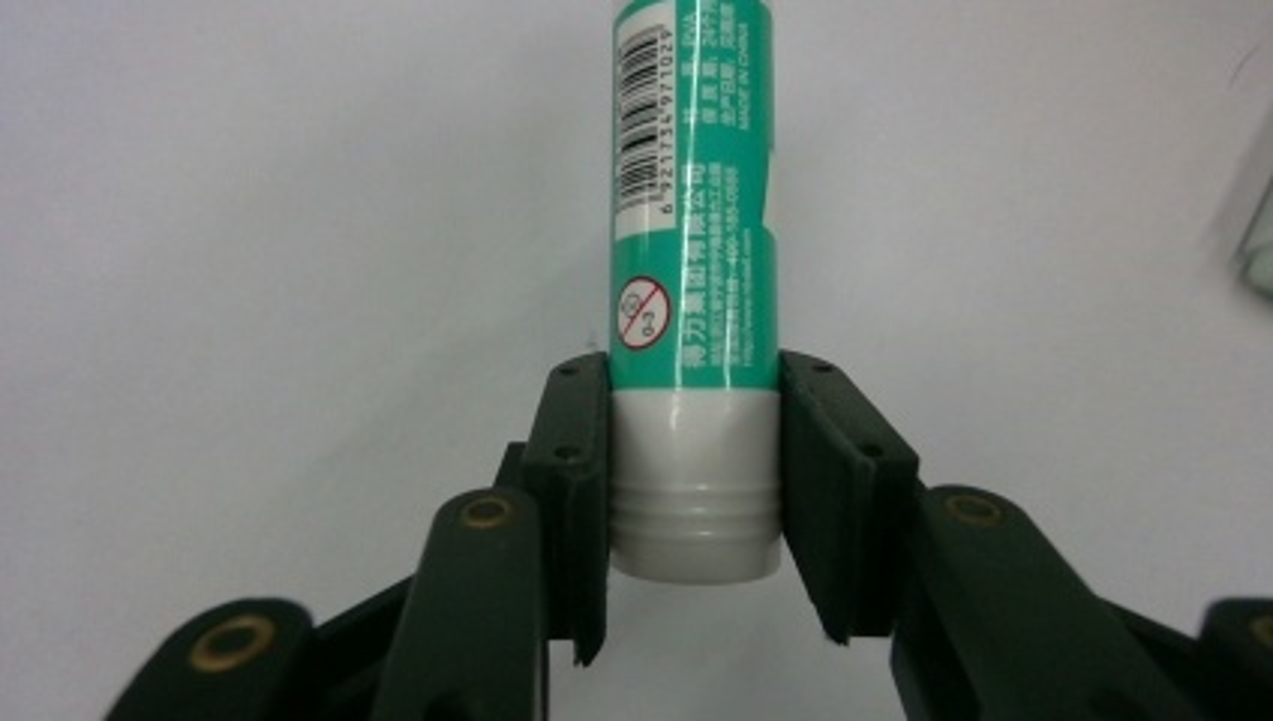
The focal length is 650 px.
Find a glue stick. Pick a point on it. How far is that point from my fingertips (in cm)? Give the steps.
Where the fingertips would meet: pixel (695, 398), depth ≈ 11.2 cm
Glue stick: pixel (692, 247), depth ≈ 7.5 cm
Forward = object depth - fingertip depth = 7.5 - 11.2 = -3.7 cm
Right of the fingertips ≈ -0.4 cm
Down from the fingertips ≈ -1.9 cm
Total distance = √(forward² + right² + down²) = √((-3.7)² + (-0.4)² + (-1.9)²) = 4.2 cm
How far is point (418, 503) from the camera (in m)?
0.137
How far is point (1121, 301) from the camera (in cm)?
14.8
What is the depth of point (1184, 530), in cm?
13.7
